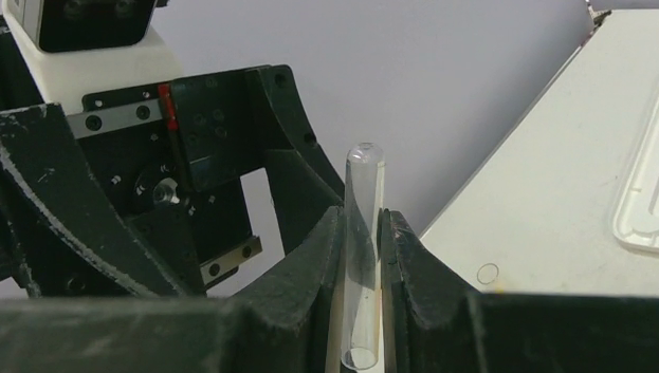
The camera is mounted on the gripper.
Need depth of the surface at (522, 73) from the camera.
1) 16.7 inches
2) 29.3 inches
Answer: 2
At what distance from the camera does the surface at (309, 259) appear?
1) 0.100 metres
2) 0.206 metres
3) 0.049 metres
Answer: 1
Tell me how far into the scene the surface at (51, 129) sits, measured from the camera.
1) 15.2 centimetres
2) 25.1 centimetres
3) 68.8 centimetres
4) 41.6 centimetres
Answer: 1
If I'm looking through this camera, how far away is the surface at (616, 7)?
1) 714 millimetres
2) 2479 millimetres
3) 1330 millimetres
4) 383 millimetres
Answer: 1
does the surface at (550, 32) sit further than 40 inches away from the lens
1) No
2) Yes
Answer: 1
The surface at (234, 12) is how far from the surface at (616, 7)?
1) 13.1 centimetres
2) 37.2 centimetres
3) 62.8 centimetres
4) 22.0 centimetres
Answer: 3
